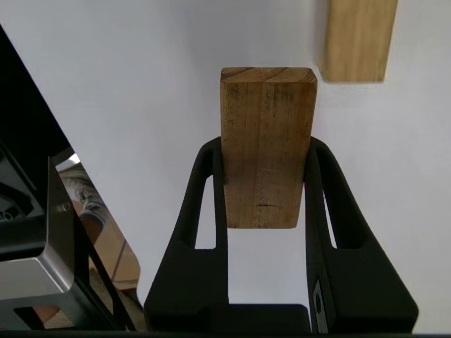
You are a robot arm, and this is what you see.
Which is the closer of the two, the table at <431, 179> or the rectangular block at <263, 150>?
rectangular block
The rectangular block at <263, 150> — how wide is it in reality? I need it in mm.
32
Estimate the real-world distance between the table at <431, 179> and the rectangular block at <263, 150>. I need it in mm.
202
